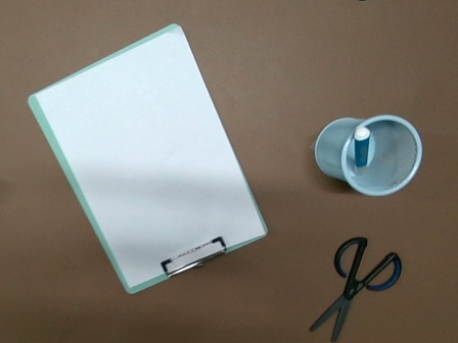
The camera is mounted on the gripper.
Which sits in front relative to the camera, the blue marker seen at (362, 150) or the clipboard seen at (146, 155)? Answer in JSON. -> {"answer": "blue marker"}
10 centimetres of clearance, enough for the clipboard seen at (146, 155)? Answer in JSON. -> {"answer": false}
